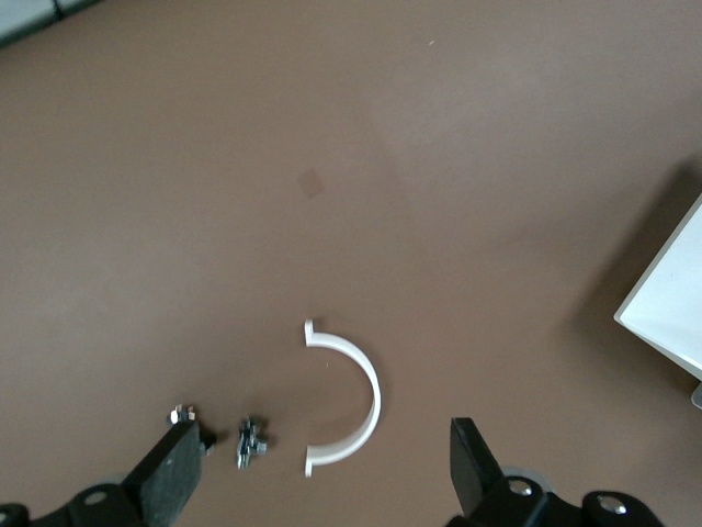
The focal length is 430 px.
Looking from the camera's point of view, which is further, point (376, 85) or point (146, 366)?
point (146, 366)

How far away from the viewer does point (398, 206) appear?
0.515 meters

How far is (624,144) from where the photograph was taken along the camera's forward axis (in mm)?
513

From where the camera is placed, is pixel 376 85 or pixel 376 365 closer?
pixel 376 85

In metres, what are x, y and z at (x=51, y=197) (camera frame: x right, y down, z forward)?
(-0.360, -0.085, 0.500)

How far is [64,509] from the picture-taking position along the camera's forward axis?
105 mm

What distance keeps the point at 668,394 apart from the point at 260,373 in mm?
535

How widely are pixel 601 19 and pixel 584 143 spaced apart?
14.2cm

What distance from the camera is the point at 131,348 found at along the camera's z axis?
0.527m

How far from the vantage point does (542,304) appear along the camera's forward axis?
0.536 meters

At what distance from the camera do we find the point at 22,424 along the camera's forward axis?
1.752 ft

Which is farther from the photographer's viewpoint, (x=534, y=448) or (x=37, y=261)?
(x=534, y=448)

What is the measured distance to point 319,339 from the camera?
20.51 inches

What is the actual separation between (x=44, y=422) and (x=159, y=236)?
0.283 m

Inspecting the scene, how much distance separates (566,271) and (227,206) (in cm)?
42.6

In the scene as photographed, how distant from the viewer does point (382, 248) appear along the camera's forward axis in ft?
1.709

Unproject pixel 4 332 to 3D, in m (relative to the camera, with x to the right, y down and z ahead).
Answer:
(-0.430, 0.079, 0.519)

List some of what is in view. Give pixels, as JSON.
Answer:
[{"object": "white half ring", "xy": [376, 400]}]
